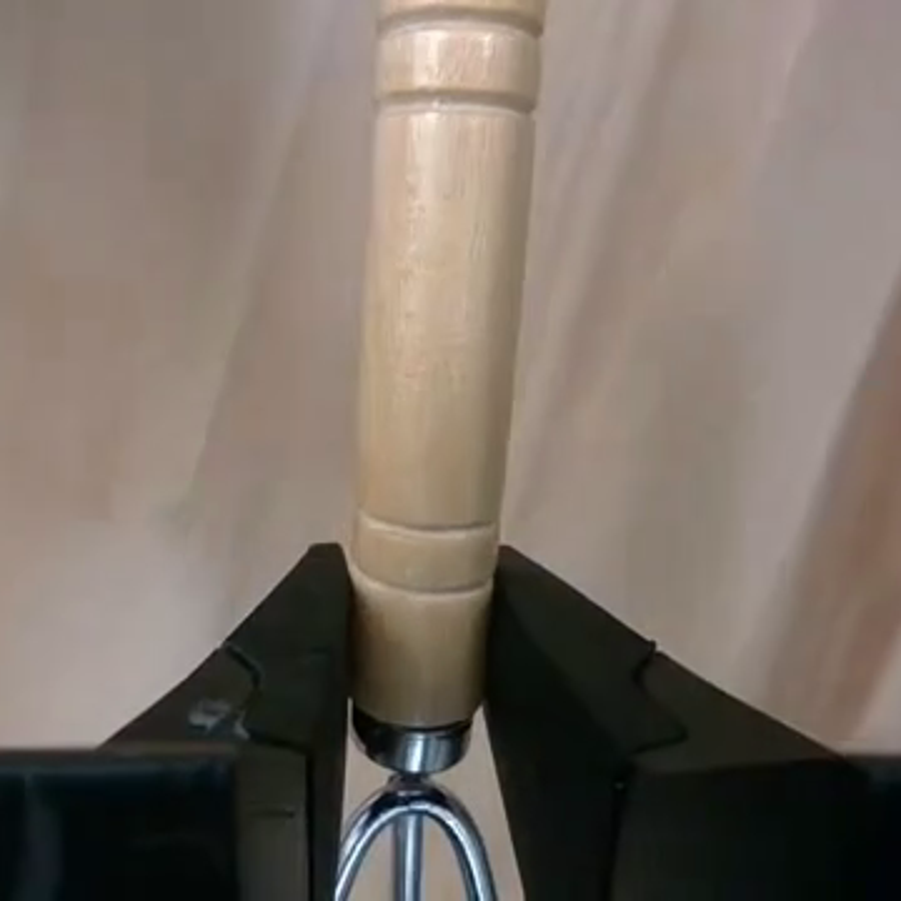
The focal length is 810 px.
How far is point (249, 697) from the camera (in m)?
0.07
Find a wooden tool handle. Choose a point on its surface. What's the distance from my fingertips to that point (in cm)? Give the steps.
Where the fingertips would meet: pixel (425, 598), depth: about 11.0 cm
Wooden tool handle: pixel (459, 46), depth: about 7.2 cm
Ahead = object depth - fingertip depth = 7.2 - 11.0 = -3.8 cm
Right of the fingertips: about 0.0 cm
Down from the fingertips: about -5.5 cm
Distance = sqrt(ahead^2 + right^2 + down^2) = sqrt((-3.8)^2 + 0.0^2 + (-5.5)^2) = 6.7 cm
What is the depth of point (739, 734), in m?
0.06
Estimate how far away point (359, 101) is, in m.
0.14
